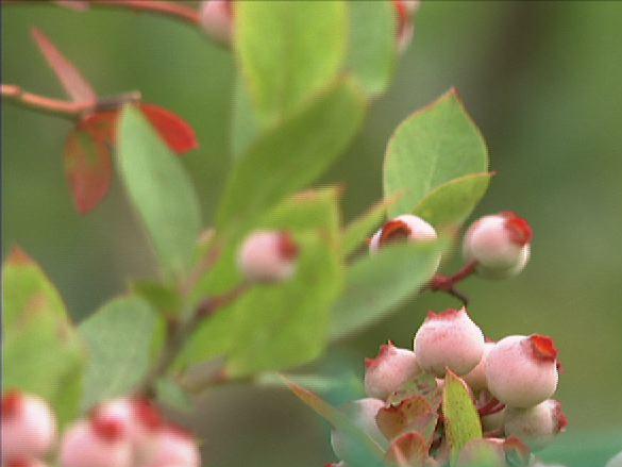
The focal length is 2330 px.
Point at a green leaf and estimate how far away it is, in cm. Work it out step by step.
Position in the image: (285, 303)
Opposite edges: (232, 373), (338, 190)
Apparent size = √((338 - 232)² + (373 - 190)²) = 211 px
Real size ≈ 3.0 cm
Depth = focal length × real size / apparent size = 2330 × 3.0 / 211 = 33.1 cm
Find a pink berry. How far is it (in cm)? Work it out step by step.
Position in the image: (522, 370)
Opposite edges: (491, 393), (554, 346)
Apparent size = √((554 - 491)² + (393 - 346)²) = 79 px
Real size ≈ 1.4 cm
Depth = focal length × real size / apparent size = 2330 × 1.4 / 79 = 41.3 cm
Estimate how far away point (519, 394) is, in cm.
41.7
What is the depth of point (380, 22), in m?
0.357
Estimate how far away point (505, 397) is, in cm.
42.0
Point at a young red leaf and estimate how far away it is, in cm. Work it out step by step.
Position in the image: (87, 168)
Opposite edges: (81, 124), (91, 210)
Apparent size = √((91 - 81)² + (210 - 124)²) = 87 px
Real size ≈ 2.0 cm
Depth = focal length × real size / apparent size = 2330 × 2.0 / 87 = 53.6 cm
